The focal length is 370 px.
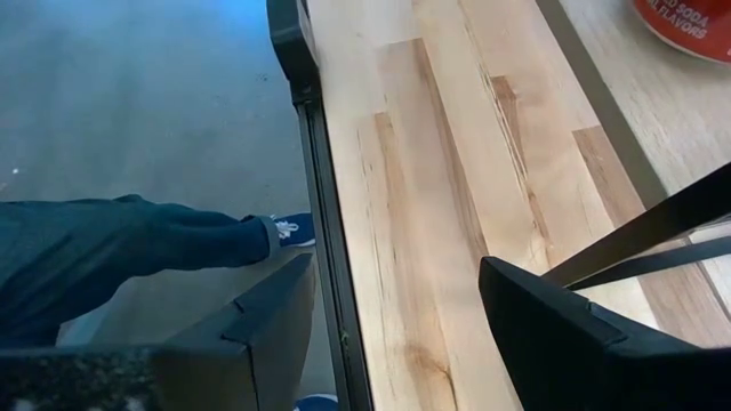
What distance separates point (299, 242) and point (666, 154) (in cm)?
109.5

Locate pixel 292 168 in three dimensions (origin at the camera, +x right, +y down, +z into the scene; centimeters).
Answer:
(-27.0, -12.7, 126.6)

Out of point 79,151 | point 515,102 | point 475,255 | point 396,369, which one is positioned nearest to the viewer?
point 396,369

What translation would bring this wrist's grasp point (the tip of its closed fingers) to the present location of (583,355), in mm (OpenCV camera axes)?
(26, 8, -45)

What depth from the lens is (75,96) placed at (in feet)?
4.87

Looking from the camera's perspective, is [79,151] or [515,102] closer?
[515,102]

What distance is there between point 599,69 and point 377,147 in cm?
18.0

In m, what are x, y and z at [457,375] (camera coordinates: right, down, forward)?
(0.053, 0.106, 0.230)

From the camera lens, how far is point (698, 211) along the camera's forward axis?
99 millimetres

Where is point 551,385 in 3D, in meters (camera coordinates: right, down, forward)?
(0.036, 0.036, 0.073)

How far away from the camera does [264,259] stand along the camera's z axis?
1.13 m

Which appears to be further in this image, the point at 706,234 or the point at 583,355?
the point at 706,234

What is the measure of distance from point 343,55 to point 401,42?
0.173 feet

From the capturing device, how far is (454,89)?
0.30 meters

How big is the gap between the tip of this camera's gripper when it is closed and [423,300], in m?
0.15

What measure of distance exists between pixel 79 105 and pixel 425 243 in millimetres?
1759

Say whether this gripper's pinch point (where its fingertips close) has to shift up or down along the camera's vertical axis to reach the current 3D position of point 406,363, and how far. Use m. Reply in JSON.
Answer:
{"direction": "down", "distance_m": 0.082}

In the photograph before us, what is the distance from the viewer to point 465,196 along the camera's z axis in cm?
27.1

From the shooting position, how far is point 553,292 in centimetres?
8.0

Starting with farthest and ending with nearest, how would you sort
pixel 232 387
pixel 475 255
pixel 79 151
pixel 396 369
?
1. pixel 79 151
2. pixel 475 255
3. pixel 396 369
4. pixel 232 387

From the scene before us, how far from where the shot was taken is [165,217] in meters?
0.73

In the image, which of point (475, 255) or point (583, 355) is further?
point (475, 255)

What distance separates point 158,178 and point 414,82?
1.27 metres

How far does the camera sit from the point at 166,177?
1303 millimetres

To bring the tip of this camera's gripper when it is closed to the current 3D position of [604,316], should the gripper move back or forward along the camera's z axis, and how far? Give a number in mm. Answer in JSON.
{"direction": "back", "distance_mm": 40}

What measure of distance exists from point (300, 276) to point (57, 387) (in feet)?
0.17

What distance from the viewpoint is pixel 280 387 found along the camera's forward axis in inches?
2.88
